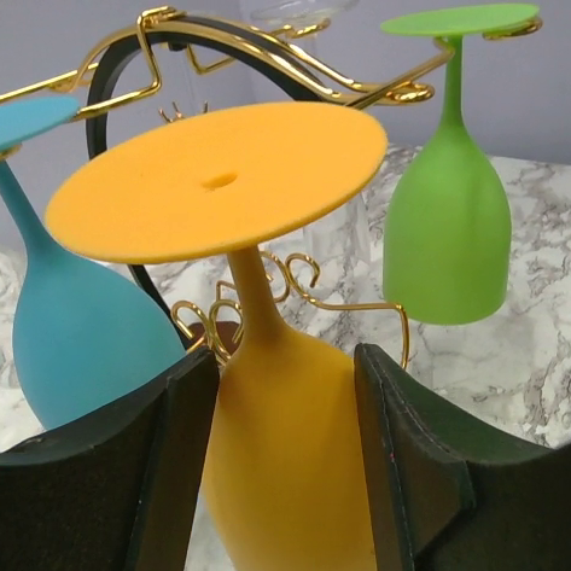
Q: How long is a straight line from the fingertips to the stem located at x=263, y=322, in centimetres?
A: The stem located at x=263, y=322 is 2.3 cm away.
